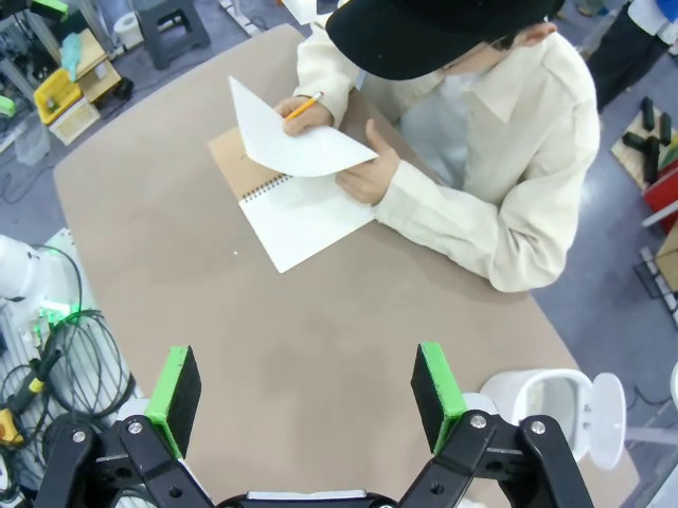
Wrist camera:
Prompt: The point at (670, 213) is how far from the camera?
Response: 55.1 inches

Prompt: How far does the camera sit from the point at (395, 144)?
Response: 25.3 inches

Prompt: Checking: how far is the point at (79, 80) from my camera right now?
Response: 58.9 inches

